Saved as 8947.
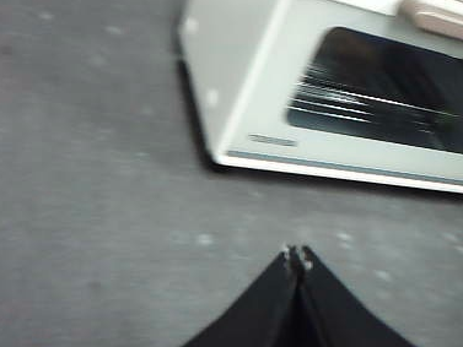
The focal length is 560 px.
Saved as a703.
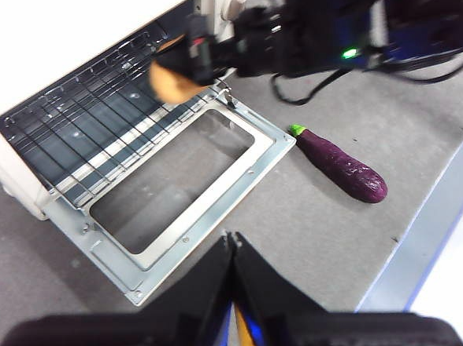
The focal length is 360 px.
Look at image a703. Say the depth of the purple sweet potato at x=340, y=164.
roughly 49.1 centimetres
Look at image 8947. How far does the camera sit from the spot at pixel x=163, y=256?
roughly 38.0 centimetres
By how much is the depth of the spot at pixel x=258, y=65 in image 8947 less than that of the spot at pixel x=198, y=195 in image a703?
11.0 centimetres
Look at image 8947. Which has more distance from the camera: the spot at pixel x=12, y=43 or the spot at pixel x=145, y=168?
the spot at pixel x=12, y=43
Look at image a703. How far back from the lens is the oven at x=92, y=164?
roughly 45.3 centimetres
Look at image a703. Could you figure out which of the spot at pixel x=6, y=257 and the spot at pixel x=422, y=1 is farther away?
the spot at pixel x=6, y=257
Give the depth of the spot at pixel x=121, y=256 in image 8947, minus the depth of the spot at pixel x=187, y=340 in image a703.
30.6 centimetres
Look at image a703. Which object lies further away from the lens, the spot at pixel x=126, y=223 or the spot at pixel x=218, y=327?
the spot at pixel x=126, y=223
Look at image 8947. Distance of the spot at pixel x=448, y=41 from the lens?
roughly 39.3 centimetres
